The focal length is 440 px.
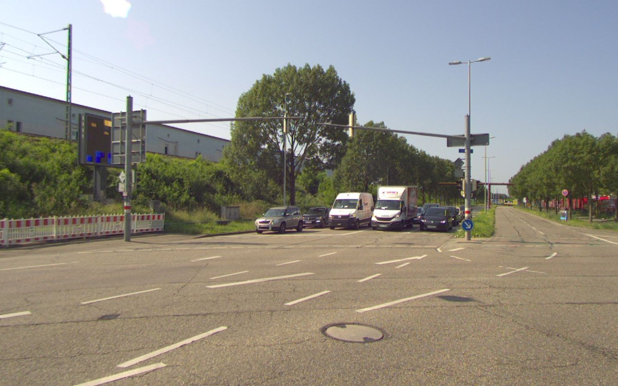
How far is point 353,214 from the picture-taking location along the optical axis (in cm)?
2952

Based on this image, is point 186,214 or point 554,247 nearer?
point 554,247

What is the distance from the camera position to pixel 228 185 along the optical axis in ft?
134

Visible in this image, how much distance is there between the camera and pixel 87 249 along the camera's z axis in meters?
16.6

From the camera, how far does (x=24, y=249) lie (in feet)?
51.8

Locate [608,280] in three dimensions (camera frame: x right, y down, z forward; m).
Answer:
(6.48, 1.83, 9.71)

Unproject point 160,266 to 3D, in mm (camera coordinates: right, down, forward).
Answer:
(-3863, 1843, 11202)

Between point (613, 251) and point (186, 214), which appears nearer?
point (613, 251)

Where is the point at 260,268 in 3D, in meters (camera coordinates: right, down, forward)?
(-1.20, 1.81, 10.79)

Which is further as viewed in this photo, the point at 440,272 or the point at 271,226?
the point at 271,226

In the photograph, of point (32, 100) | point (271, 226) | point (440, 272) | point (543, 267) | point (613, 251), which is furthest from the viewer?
point (32, 100)

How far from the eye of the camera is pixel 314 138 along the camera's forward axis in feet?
126

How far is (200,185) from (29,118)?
119ft

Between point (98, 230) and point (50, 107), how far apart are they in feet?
154

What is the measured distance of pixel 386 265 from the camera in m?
11.9

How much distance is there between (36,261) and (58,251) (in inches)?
126

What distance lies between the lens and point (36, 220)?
17537mm

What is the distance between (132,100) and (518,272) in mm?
16892

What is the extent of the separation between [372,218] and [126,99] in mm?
17104

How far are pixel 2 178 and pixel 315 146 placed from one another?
75.6 feet

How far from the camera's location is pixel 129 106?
63.8 feet

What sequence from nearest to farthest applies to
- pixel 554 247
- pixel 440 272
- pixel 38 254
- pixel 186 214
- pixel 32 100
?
pixel 440 272, pixel 38 254, pixel 554 247, pixel 186 214, pixel 32 100

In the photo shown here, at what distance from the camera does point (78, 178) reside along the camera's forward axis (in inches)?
995
